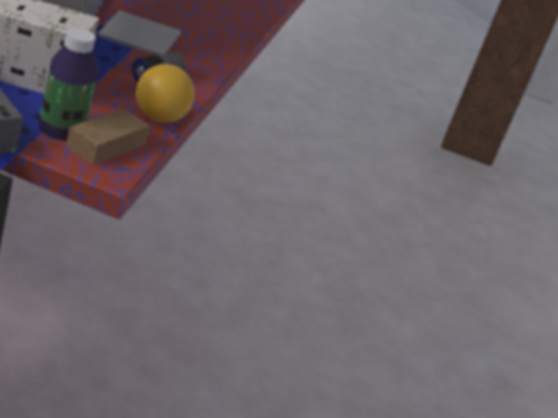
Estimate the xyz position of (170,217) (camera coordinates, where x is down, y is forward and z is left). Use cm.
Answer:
(1.9, 228.4, 23.2)

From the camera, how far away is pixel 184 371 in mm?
1899

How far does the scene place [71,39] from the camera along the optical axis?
1.09 m

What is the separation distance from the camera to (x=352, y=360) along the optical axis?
2.06 meters

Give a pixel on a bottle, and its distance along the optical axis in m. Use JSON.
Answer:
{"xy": [69, 85], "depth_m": 1.102}

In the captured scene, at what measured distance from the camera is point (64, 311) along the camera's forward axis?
1934 millimetres

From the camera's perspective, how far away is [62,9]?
121.7 cm

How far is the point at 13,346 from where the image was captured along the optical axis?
1820 millimetres

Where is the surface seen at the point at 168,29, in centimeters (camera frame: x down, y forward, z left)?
(-24.4, 144.3, 14.9)

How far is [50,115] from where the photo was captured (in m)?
1.12

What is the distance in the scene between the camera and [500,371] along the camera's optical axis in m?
2.17
